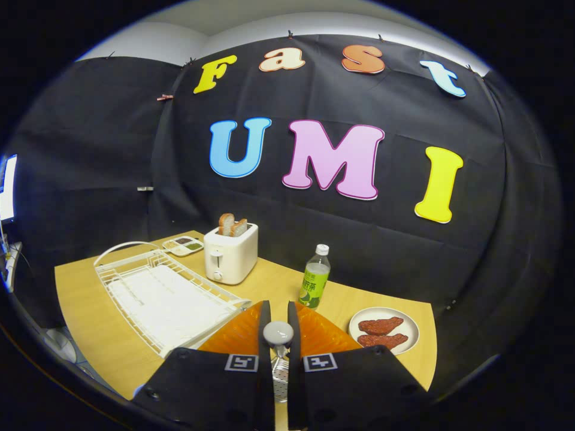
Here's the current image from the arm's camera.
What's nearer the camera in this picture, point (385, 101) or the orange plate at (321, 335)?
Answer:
The orange plate at (321, 335)
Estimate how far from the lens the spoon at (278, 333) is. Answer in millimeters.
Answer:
84 mm
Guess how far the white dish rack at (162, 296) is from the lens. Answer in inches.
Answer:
16.0 in
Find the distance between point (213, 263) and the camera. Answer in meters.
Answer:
0.503 m
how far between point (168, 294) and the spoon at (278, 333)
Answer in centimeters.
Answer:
49.7 cm
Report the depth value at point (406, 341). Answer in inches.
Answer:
12.1 in
